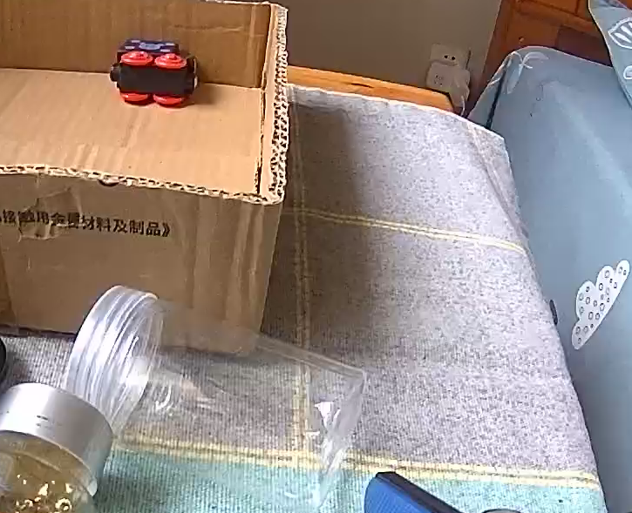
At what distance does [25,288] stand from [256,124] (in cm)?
20.2

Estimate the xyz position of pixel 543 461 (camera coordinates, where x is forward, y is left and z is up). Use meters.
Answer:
(0.253, -0.100, -0.082)

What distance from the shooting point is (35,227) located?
211 millimetres

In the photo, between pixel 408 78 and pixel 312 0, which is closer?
pixel 312 0

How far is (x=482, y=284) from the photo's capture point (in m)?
0.337

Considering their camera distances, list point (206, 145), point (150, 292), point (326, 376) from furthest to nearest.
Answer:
point (206, 145), point (326, 376), point (150, 292)

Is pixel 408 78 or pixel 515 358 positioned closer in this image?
pixel 515 358

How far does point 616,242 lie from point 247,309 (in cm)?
63.9

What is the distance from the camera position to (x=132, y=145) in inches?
13.69

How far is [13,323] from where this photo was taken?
0.239 m

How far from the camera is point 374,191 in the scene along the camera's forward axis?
1.262 ft

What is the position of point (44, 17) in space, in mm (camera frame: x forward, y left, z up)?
(396, 177, 169)

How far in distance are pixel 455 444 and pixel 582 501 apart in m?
0.062

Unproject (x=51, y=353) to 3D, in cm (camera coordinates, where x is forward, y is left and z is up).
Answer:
(24.3, 10.5, -3.8)

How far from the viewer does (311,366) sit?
0.267 metres

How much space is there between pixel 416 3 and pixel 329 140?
0.970 m

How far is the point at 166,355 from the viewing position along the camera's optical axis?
0.837 feet

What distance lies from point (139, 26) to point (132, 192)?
24.9cm

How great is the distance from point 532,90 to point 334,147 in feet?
2.395

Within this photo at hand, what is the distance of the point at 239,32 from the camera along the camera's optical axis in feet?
1.369

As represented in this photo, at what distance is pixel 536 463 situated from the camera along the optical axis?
252 millimetres

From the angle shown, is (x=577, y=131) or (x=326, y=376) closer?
(x=326, y=376)

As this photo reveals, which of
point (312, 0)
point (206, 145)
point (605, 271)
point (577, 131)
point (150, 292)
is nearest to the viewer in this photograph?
point (150, 292)
